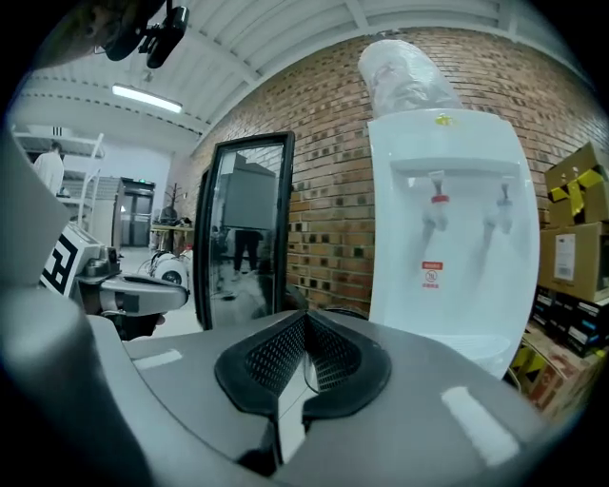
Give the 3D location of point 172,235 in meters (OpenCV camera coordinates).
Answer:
(-2.035, -0.072, 1.728)

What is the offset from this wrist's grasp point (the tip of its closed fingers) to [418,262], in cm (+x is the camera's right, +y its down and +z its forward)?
(18.9, -1.6, 9.1)

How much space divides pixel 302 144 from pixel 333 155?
260mm

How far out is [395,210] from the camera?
0.657 feet

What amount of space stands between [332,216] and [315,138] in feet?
1.663

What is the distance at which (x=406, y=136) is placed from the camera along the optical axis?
0.175 metres

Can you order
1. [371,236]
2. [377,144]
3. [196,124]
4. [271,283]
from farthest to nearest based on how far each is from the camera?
[196,124]
[371,236]
[271,283]
[377,144]

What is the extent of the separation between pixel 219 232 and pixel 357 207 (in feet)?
1.994

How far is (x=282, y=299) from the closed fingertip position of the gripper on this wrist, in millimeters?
400

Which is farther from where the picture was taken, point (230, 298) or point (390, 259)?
point (230, 298)

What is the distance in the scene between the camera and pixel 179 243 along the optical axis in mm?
2212

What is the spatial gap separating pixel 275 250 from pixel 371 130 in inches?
16.92

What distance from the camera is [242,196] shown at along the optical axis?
0.538 m

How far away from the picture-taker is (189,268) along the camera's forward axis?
1.190 m

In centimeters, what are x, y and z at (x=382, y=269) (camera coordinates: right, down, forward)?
(11.7, 4.5, 20.3)

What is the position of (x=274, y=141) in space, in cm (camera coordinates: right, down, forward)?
(-12.8, -40.2, 50.8)

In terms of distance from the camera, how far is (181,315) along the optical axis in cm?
80.1

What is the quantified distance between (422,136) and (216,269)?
73.1cm

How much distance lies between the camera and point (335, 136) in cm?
68.9

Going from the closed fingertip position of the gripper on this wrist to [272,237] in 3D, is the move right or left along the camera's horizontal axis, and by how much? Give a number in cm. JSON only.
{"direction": "left", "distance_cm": 11.4}

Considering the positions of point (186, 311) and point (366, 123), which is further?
point (186, 311)

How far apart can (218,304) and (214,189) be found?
49.7 centimetres

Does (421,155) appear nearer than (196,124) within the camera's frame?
Yes

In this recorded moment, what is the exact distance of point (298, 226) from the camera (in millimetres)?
800

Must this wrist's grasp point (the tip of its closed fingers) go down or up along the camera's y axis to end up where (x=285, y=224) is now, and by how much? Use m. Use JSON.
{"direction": "up", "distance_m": 0.108}

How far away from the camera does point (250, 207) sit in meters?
0.534

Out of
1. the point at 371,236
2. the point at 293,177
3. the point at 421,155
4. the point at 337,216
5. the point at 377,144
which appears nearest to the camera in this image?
the point at 421,155
